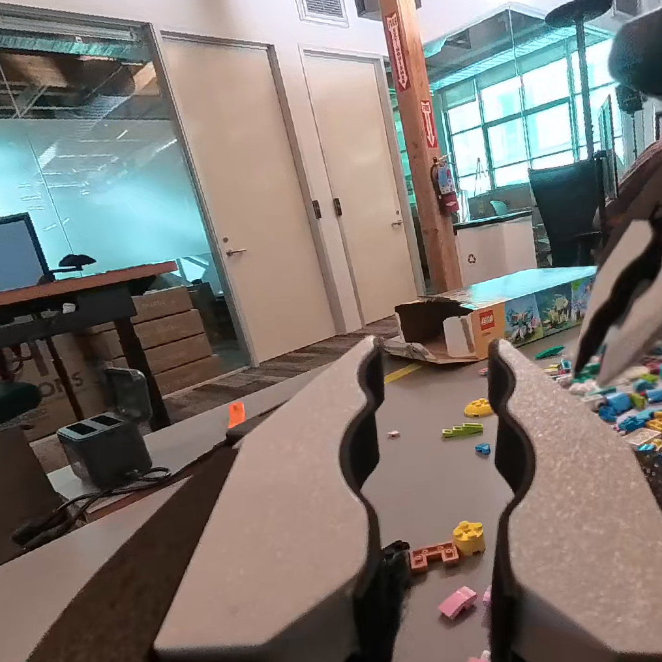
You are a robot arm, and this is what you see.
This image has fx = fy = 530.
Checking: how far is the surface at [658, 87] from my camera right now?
about 249 mm
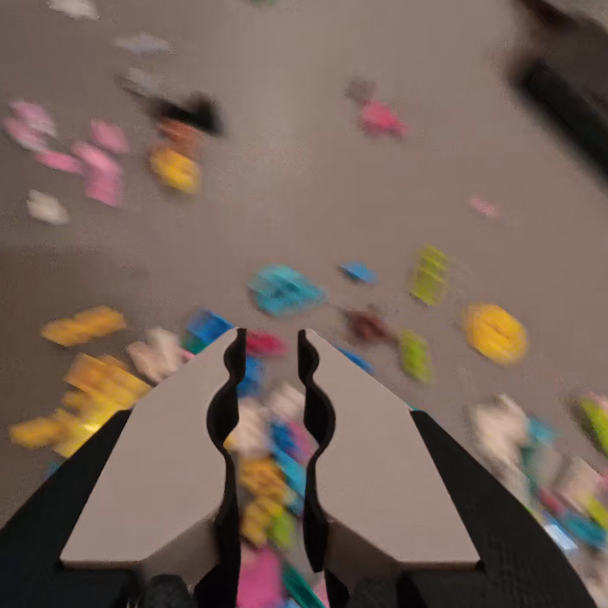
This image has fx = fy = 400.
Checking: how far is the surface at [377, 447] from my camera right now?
about 83 mm
